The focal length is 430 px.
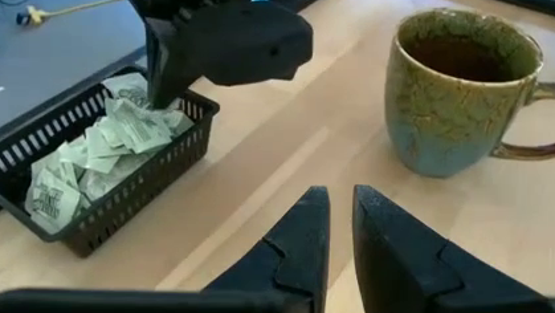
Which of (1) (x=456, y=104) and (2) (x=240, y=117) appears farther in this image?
(2) (x=240, y=117)

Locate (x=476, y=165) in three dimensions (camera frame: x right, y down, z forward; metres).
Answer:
(0.171, 0.007, 0.366)

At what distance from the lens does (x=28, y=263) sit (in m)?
0.31

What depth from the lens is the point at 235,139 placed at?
39.1 cm

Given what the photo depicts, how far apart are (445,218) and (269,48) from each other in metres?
0.20

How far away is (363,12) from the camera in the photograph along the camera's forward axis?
1.820 feet

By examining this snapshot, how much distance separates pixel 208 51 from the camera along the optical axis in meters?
0.21

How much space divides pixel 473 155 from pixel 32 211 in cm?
32.7

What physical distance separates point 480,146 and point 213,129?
0.23m

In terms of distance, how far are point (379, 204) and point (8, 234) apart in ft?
1.07

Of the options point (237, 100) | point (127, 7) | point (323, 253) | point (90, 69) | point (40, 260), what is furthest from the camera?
point (127, 7)

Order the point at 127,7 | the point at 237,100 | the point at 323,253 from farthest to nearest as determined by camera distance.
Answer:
the point at 127,7
the point at 237,100
the point at 323,253

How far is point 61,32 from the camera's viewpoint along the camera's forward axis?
2.19 meters

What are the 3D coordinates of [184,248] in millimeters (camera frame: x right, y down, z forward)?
(-67, 66, 315)

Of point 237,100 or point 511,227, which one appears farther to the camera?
point 237,100

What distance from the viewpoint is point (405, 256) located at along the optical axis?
6.8 centimetres

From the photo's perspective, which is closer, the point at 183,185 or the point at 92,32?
the point at 183,185

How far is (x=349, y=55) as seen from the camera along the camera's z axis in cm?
48.5

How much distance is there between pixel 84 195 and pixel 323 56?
0.30m

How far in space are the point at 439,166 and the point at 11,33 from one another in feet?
8.04

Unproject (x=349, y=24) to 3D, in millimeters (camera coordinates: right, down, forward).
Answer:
(91, -168, 533)

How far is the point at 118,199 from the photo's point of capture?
0.30 m

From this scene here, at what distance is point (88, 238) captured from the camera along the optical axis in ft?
0.97
